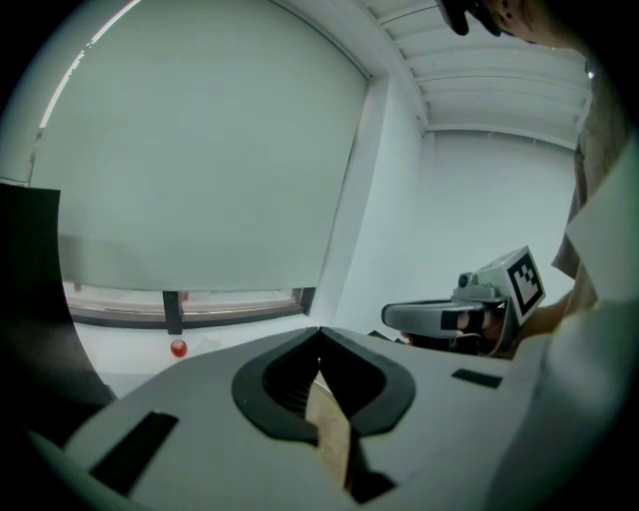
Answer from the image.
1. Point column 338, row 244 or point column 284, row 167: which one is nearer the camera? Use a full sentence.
Of point column 338, row 244 and point column 284, row 167, the one in front from the camera's view is point column 284, row 167.
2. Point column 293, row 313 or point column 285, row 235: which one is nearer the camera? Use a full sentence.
Of point column 293, row 313 and point column 285, row 235, the one in front from the camera's view is point column 285, row 235.
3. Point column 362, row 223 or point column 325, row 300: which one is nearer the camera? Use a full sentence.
Of point column 362, row 223 and point column 325, row 300, the one in front from the camera's view is point column 362, row 223.
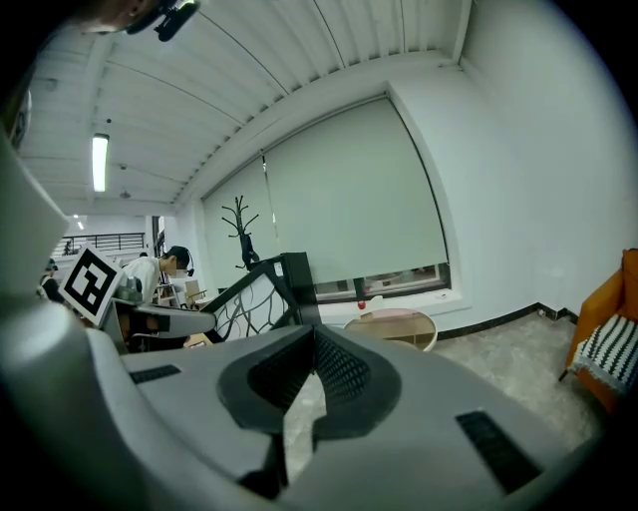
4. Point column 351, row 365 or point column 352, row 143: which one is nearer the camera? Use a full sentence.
Of point column 351, row 365 and point column 352, row 143, the one in front from the camera's view is point column 351, row 365.
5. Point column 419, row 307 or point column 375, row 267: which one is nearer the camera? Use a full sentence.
Of point column 419, row 307 and point column 375, row 267, the one in front from the camera's view is point column 419, row 307.
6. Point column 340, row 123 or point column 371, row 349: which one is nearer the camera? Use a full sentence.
Of point column 340, row 123 and point column 371, row 349, the one in front from the camera's view is point column 371, row 349.
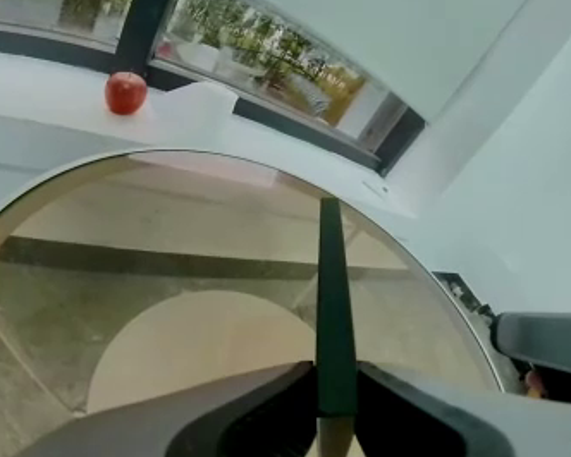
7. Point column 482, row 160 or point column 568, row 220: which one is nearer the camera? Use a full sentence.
Of point column 482, row 160 and point column 568, row 220, the one in front from the camera's view is point column 482, row 160.
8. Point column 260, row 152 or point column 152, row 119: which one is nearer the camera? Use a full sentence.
Of point column 260, row 152 and point column 152, row 119, the one in front from the camera's view is point column 152, row 119.
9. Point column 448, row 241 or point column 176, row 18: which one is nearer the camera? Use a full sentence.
Of point column 448, row 241 and point column 176, row 18, the one in front from the camera's view is point column 176, row 18.
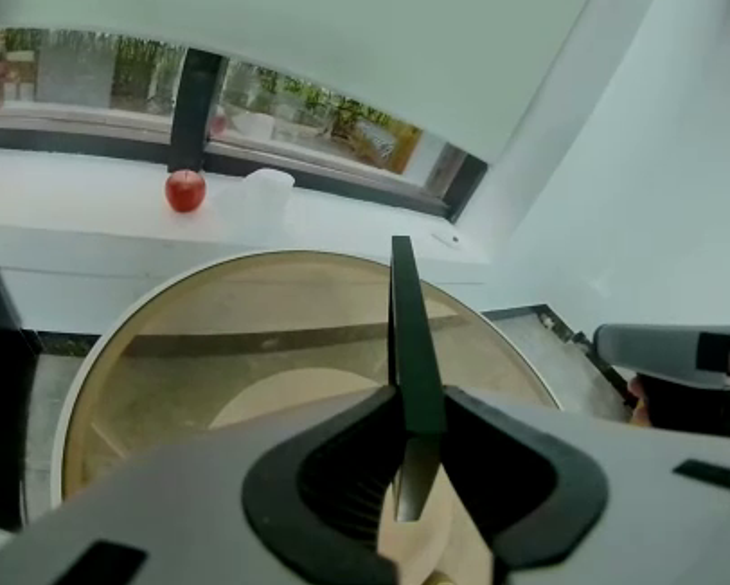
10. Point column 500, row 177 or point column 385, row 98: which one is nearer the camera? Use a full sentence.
Of point column 500, row 177 and point column 385, row 98, the one in front from the camera's view is point column 385, row 98.
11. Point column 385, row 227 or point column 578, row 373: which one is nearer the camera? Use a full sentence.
Of point column 385, row 227 and point column 578, row 373, the one in front from the camera's view is point column 385, row 227.
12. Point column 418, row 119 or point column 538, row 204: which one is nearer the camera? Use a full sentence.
Of point column 418, row 119 and point column 538, row 204, the one in front from the camera's view is point column 418, row 119.
